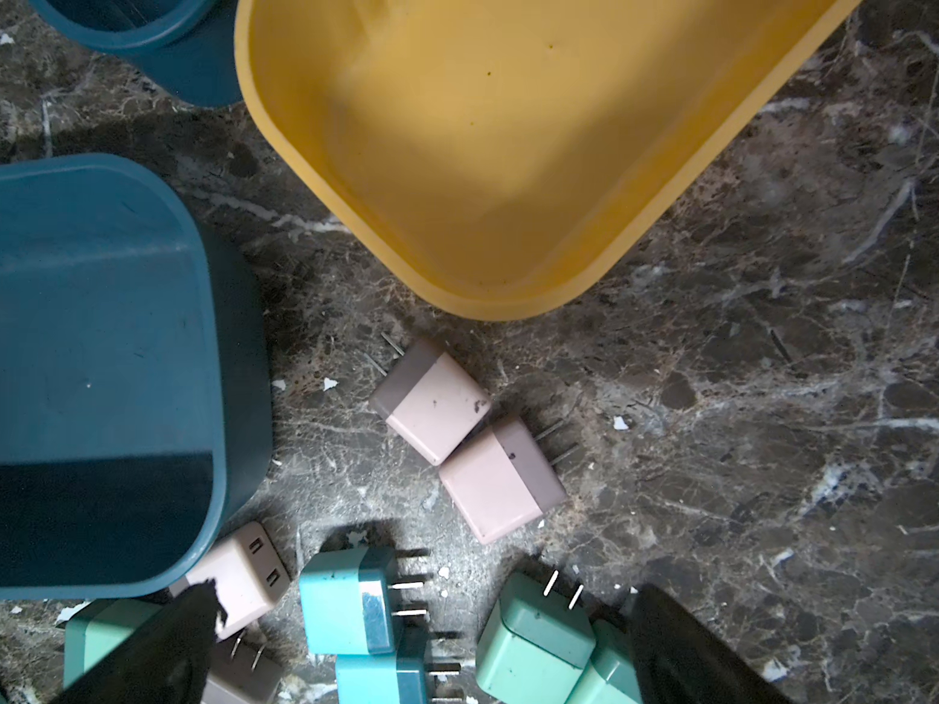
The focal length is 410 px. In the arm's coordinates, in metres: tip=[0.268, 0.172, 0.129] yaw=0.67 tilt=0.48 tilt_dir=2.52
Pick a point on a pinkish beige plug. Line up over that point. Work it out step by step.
Pinkish beige plug: at (499, 478)
Where the gripper would land: (449, 484)
Error right in the picture ≈ 0.022 m
Error up in the picture ≈ 0.004 m
Picture right, in the arm's axes = (cos(yaw), sin(yaw)) = (cos(0.67), sin(0.67)) = (0.784, 0.621)
Picture up, in the arm's axes = (-sin(yaw), cos(yaw)) = (-0.621, 0.784)
Move = error right × picture right + error up × picture up = 0.022 × (0.784, 0.621) + 0.004 × (-0.621, 0.784) = (0.015, 0.017) m
Target = tip + move = (0.268, 0.172) + (0.015, 0.017) = (0.283, 0.189) m
Distance to move = √(0.015² + 0.017²) = 0.023 m
Lined up before the move (within 0.02 m)? 0.023 ≥ 0.02, so no
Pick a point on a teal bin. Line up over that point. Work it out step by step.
Teal bin: at (60, 398)
Where the gripper would land: (449, 484)
Error right in the picture ≈ -0.227 m
Error up in the picture ≈ 0.031 m
Picture right, in the arm's axes = (cos(yaw), sin(yaw)) = (cos(0.67), sin(0.67)) = (0.784, 0.621)
Picture up, in the arm's axes = (-sin(yaw), cos(yaw)) = (-0.621, 0.784)
Move = error right × picture right + error up × picture up = -0.227 × (0.784, 0.621) + 0.031 × (-0.621, 0.784) = (-0.197, -0.117) m
Target = tip + move = (0.268, 0.172) + (-0.197, -0.117) = (0.071, 0.055) m
Distance to move = √((-0.197)² + (-0.117)²) = 0.229 m
Lined up before the move (within 0.02 m)? 0.229 ≥ 0.02, so no
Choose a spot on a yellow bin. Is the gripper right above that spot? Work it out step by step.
Yellow bin: at (499, 133)
Where the gripper would land: (449, 484)
Error right in the picture ≈ 0.022 m
Error up in the picture ≈ 0.158 m
Picture right, in the arm's axes = (cos(yaw), sin(yaw)) = (cos(0.67), sin(0.67)) = (0.784, 0.621)
Picture up, in the arm's axes = (-sin(yaw), cos(yaw)) = (-0.621, 0.784)
Move = error right × picture right + error up × picture up = 0.022 × (0.784, 0.621) + 0.158 × (-0.621, 0.784) = (-0.081, 0.138) m
Target = tip + move = (0.268, 0.172) + (-0.081, 0.138) = (0.187, 0.310) m
Distance to move = √((-0.081)² + 0.138²) = 0.160 m
Lined up (within 0.02 m)? 0.160 ≥ 0.02, so no
